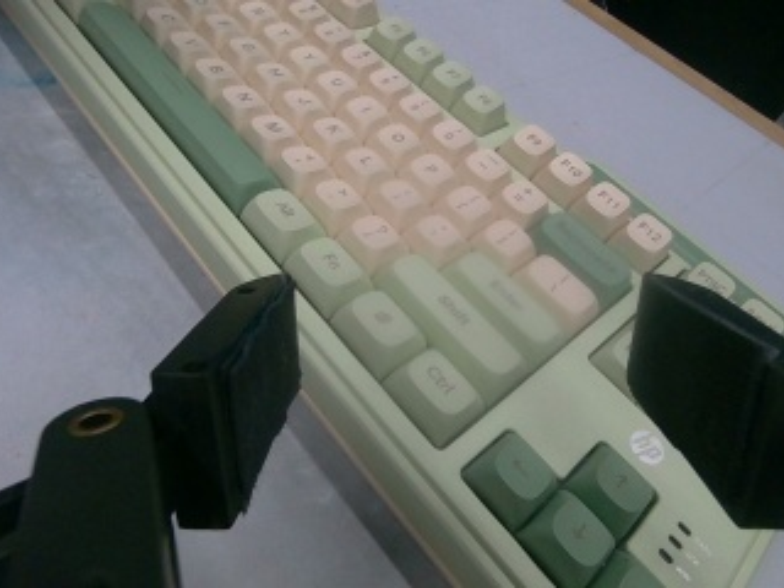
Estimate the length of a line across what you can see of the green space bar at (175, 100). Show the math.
True size ≈ 1.7 cm
Edges: (154, 118), (192, 87)
Size in pixels = √((192 − 154)² + (118 − 87)²) = 49 px
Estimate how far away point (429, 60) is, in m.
0.227
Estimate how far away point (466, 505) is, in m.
0.126
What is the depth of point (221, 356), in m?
0.070
